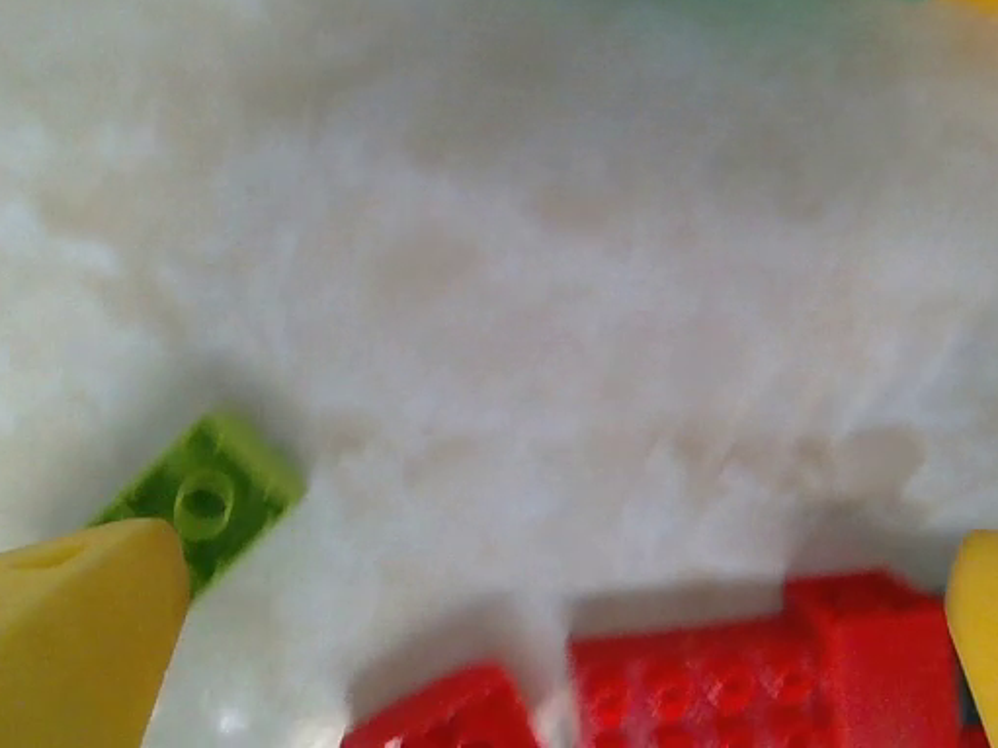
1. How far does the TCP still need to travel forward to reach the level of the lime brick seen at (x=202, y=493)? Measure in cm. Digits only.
7.4
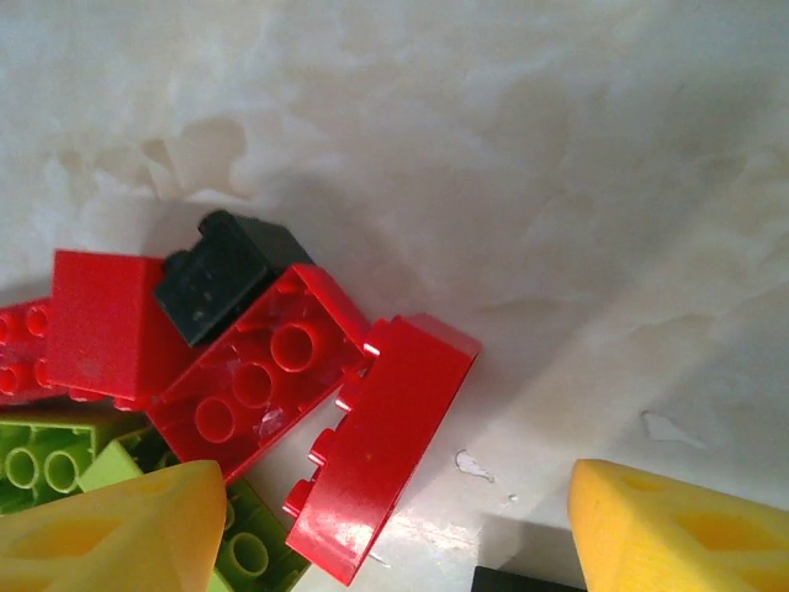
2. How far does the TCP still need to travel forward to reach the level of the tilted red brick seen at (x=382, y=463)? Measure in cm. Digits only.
1.6
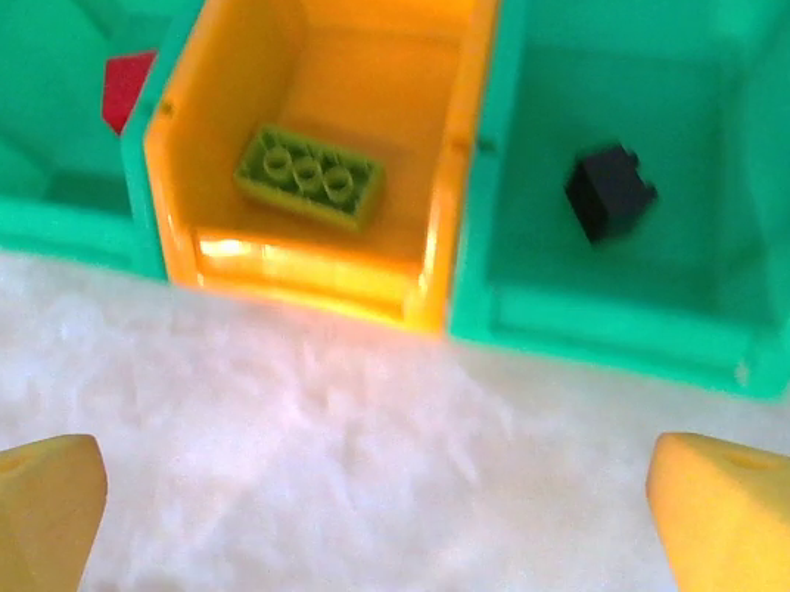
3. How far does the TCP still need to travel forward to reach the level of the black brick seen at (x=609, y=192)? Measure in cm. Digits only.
15.2
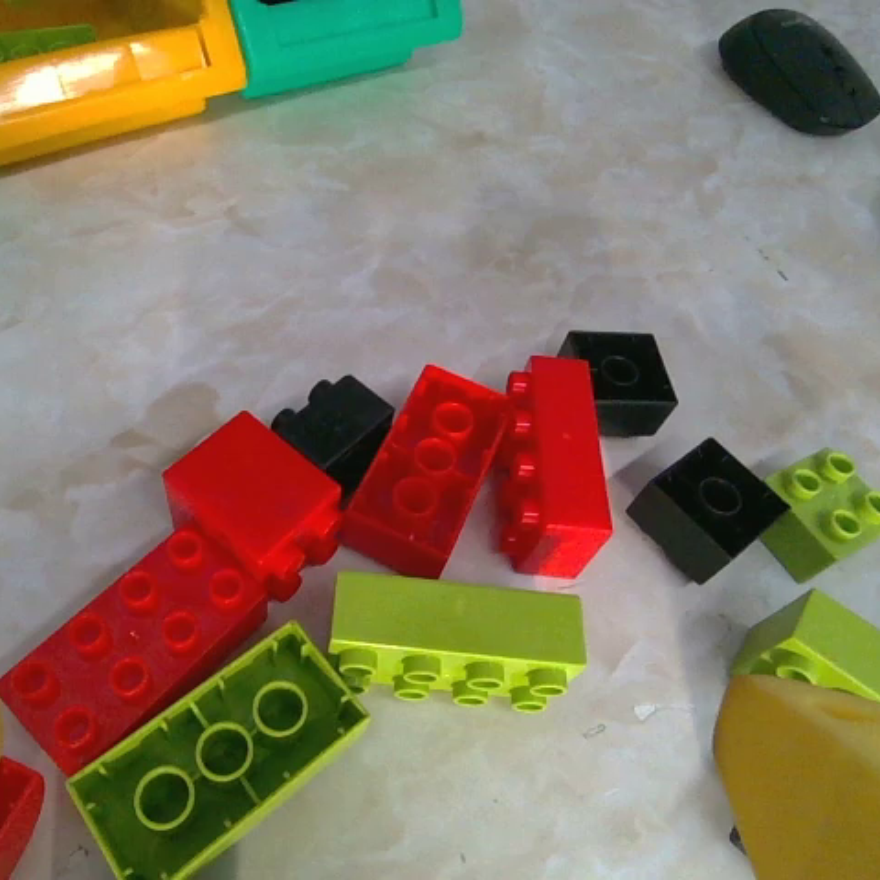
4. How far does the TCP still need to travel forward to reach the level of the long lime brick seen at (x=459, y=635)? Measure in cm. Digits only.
7.0
